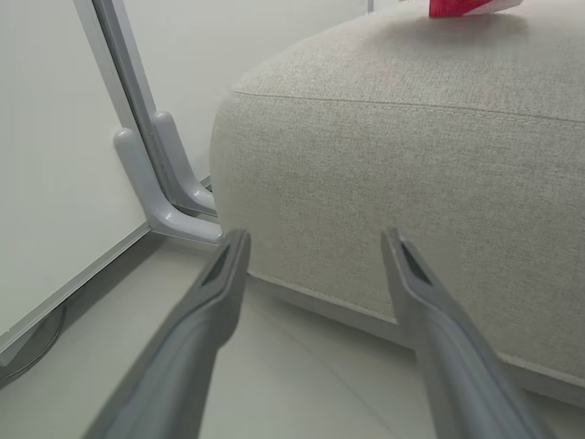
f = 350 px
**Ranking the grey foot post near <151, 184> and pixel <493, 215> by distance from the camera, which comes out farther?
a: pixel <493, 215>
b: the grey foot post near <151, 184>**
b

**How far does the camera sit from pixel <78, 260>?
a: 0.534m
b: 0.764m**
a

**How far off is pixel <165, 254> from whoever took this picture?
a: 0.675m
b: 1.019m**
a

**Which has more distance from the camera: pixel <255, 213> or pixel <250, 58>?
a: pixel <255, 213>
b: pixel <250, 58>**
b

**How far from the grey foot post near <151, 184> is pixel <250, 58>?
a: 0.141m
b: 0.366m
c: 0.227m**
b

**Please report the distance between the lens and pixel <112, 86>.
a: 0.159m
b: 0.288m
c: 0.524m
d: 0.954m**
c

